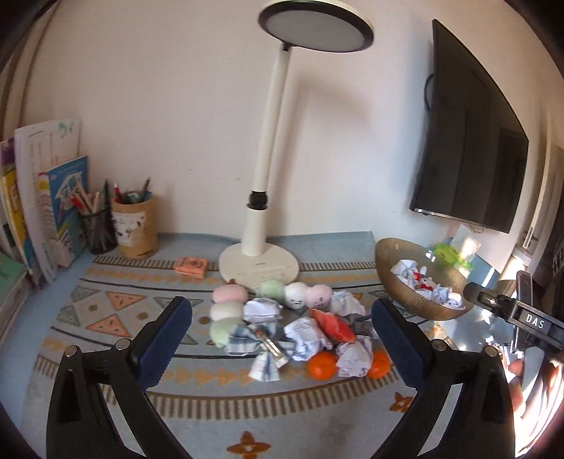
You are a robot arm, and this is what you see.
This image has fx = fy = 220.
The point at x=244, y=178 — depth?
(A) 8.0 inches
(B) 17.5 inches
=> B
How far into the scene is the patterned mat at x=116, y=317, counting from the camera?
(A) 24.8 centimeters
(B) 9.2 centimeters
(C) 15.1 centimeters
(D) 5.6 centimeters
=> A
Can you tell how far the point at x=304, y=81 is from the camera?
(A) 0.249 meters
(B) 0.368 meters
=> B
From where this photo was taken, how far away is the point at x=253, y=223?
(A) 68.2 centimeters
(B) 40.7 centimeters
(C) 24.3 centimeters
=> B
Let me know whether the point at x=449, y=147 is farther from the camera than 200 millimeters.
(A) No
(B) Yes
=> B
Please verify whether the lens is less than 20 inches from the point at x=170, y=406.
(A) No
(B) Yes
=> B
